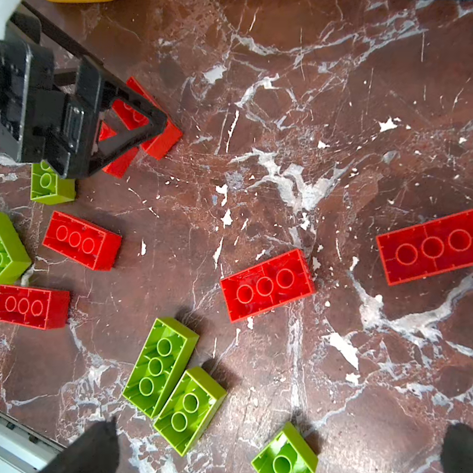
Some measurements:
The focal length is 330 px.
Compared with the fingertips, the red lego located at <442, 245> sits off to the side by 108 mm to the right.
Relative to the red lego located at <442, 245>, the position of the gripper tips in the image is lower.
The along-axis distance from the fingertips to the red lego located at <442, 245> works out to 125 mm.
